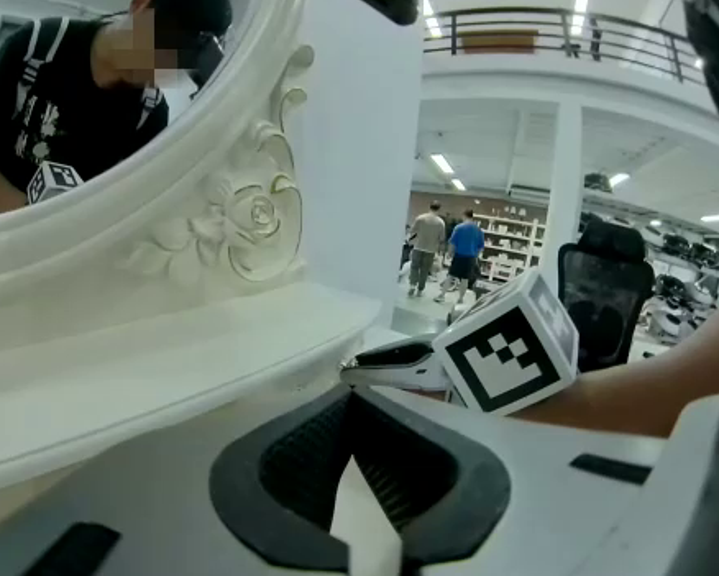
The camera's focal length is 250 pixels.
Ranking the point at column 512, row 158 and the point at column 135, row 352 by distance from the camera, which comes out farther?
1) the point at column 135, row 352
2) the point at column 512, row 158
2
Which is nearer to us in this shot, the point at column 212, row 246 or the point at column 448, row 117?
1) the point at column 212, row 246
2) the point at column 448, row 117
1
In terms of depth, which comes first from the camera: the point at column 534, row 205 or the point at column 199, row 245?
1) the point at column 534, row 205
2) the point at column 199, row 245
2
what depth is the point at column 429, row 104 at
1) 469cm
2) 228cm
2
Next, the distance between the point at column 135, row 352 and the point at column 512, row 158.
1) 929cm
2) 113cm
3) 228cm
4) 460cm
4
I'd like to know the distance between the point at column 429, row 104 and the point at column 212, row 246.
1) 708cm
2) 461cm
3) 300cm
3
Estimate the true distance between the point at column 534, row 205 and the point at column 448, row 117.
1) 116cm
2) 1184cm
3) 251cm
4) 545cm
3
